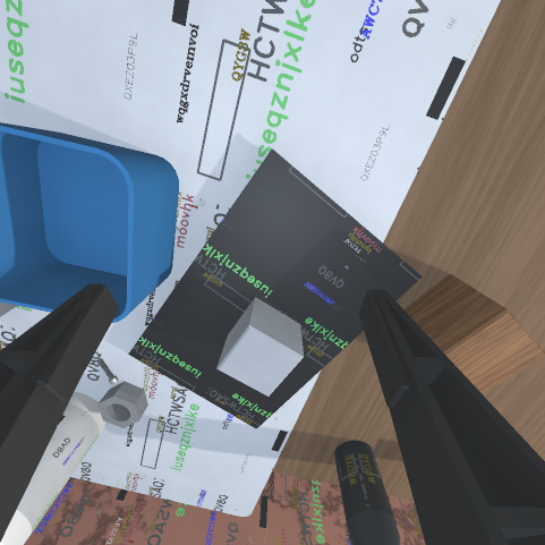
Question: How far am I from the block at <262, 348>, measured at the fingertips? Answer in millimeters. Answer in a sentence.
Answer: The separation between the fingertips and the block at <262, 348> measures 109 millimeters.

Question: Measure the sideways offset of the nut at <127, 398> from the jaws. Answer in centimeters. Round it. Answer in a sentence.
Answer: Centering the tool tip on the nut at <127, 398> calls for a sideways translation of 13 centimeters left.

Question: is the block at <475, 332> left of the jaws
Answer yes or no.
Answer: no

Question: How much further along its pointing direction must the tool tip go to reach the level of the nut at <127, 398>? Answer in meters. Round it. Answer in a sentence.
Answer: In the pointing direction, the distance still to close between the jaws and the nut at <127, 398> is 0.05 meters.

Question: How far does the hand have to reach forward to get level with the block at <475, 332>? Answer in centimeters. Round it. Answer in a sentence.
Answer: Measured along the approach axis, the fingertips are short of the block at <475, 332> by 4 centimeters.

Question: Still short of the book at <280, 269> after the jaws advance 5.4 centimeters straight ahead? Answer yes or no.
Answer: yes

